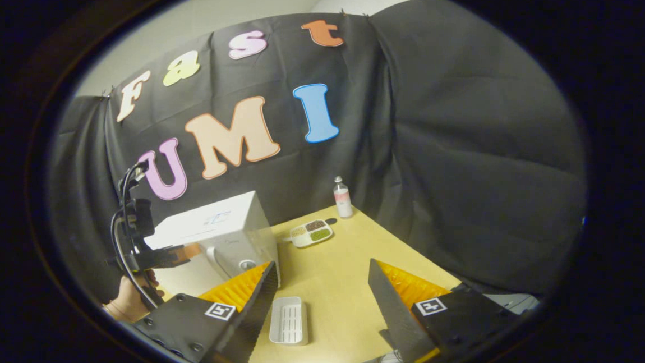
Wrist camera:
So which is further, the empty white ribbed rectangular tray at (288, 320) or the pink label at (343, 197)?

The pink label, by depth.

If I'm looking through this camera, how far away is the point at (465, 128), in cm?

Looks like 50.3 cm.

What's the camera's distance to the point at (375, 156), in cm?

It's roughly 90.4 cm from the lens.

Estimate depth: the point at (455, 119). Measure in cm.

I'd estimate 53.8 cm.

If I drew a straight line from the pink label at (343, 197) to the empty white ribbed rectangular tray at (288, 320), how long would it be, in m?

Close to 0.525 m.

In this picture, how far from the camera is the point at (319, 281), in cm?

It's 41.7 cm away.

